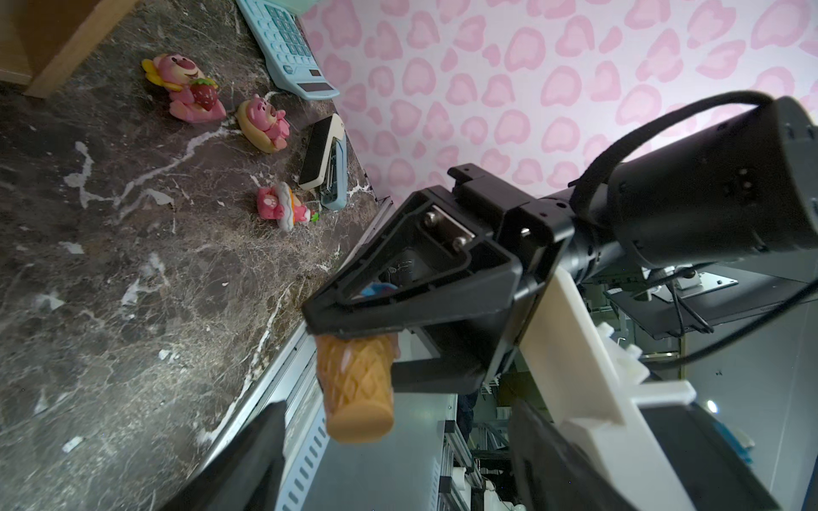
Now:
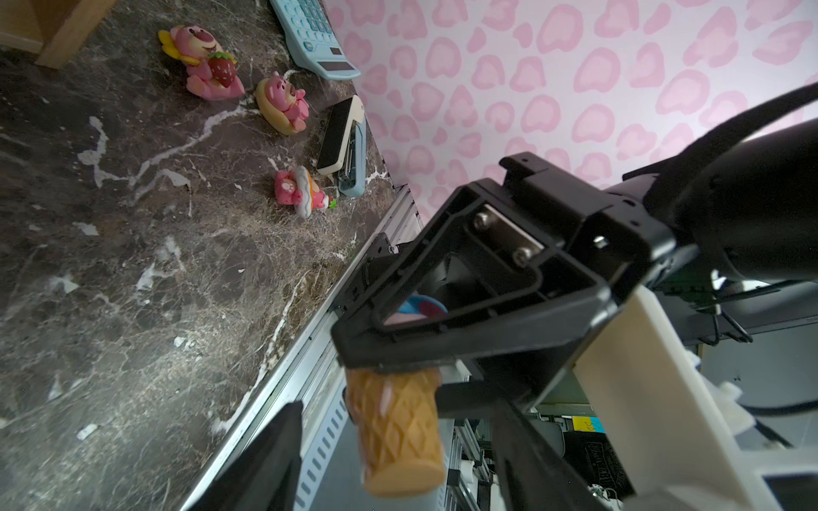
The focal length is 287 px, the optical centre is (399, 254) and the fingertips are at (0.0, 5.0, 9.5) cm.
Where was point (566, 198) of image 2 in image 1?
[493, 198]
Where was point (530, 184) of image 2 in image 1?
[467, 188]
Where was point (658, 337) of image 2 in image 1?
[571, 308]
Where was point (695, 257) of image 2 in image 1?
[623, 253]
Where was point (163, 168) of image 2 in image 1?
[147, 188]
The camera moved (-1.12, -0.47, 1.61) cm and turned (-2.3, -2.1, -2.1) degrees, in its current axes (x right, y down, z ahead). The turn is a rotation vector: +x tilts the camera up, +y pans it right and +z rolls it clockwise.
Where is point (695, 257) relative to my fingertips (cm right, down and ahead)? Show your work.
Match in image 1: (623, 253)
Lens distortion: small
Without the rotation = (623, 253) rotated by (2.3, 2.1, 2.1) degrees = (641, 250)
Disparity in x = 641 − 695 = -54 px
Pixels from centre = 641 − 399 = 242 px
Depth = (focal length × move right − pixels from centre × move ahead) ÷ disparity = (287 × (-1.12) − 242 × 1.61) ÷ (-54) = (-321.44 − 389.62) ÷ (-54) = -711.06 ÷ (-54) = 13.2 cm
Right of the camera = (x − centre x) × depth ÷ focal length = (695 − 399) × 13.2 ÷ 287 = 13.6 cm
Down from the camera = (y − centre y) × depth ÷ focal length = (257 − 254) × 13.2 ÷ 287 = 0.1 cm
Offset = (right, down, depth) − fingertips = (13.6, 0.1, 13.2) − (0.0, 5.0, 9.5) = (13.6, -4.9, 3.7) cm
Between the fingers? no
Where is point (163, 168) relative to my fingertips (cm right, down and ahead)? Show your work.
Match in image 1: (147, 188)
Lens distortion: small
Without the rotation = (147, 188) rotated by (2.3, 2.1, 2.1) degrees = (165, 169)
Disparity in x = 165 − 163 = 2 px, too small to triangulate
Depth by eye ≈ 23.3 cm
Right of the camera ≈ -19.2 cm
Down from the camera ≈ -6.6 cm
Offset = (right, down, depth) − fingertips = (-19.2, -6.6, 23.3) − (0.0, 5.0, 9.5) = (-19.2, -11.6, 13.8) cm
Between the fingers? no
